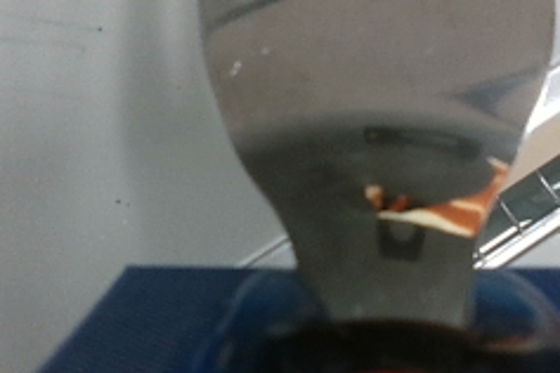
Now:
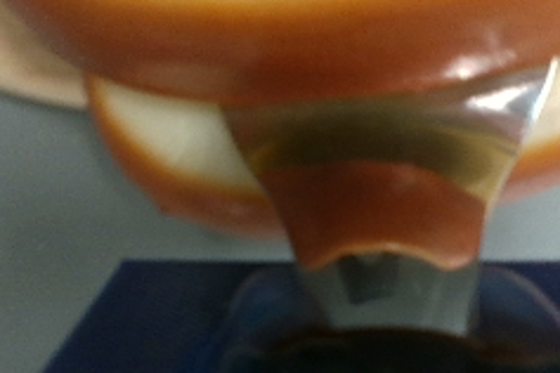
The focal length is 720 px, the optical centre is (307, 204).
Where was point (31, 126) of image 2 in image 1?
out of view
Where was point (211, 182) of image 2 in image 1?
out of view
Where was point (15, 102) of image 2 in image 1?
out of view
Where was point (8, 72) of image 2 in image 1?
out of view
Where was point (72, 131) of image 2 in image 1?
out of view
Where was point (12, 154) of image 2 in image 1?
out of view
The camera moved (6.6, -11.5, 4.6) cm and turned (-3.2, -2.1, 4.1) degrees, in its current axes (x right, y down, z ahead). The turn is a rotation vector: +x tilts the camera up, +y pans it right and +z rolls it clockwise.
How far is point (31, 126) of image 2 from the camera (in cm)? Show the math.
Same point in image 1: out of view, so can't triangulate
Depth ≈ 12.3 cm
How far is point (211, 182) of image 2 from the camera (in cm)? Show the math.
Same point in image 1: out of view, so can't triangulate
Depth ≈ 8.8 cm
